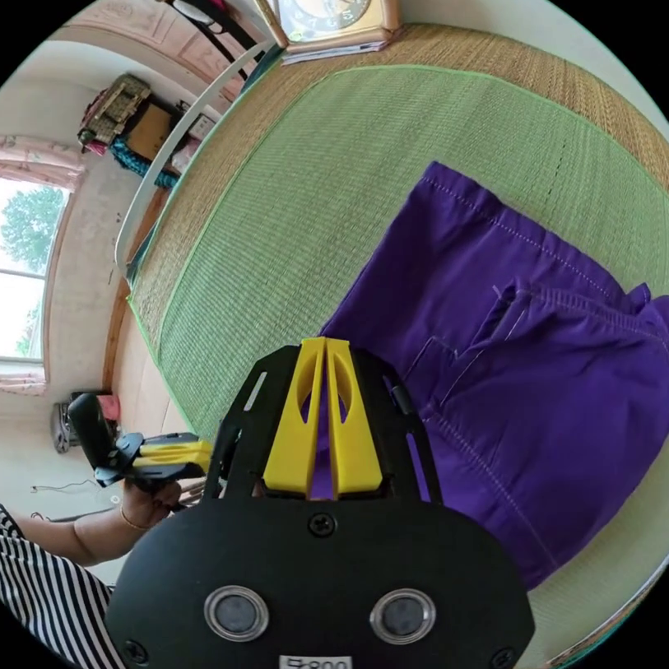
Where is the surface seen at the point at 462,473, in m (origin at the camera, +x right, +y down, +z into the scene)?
(0.099, 0.103, 0.140)

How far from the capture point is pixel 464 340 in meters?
0.16

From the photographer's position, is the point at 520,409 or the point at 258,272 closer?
the point at 520,409

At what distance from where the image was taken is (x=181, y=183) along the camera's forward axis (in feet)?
1.40

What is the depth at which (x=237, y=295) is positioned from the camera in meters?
0.28

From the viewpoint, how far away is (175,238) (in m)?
0.39

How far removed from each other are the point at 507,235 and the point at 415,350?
119 mm

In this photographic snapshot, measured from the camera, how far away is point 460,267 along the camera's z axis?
0.16 meters

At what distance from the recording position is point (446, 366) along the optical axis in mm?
160

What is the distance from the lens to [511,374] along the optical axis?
138mm

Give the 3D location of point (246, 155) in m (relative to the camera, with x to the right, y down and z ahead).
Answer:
(-0.149, -0.318, 0.317)

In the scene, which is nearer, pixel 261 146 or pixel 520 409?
pixel 520 409

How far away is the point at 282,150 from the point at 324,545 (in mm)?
410

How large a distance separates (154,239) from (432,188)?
0.61 meters

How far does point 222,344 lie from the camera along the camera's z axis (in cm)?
28.0

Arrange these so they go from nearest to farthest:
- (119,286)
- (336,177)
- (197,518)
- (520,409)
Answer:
(197,518) → (520,409) → (336,177) → (119,286)

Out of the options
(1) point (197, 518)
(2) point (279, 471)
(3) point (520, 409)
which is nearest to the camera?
(1) point (197, 518)

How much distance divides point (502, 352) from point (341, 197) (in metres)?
0.21

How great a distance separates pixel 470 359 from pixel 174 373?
41.0 cm

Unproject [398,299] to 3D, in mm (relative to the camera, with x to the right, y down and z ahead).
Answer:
(51, -28, 179)

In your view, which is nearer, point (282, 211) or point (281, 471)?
point (281, 471)

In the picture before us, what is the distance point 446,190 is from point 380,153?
102mm

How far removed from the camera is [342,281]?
0.713 feet
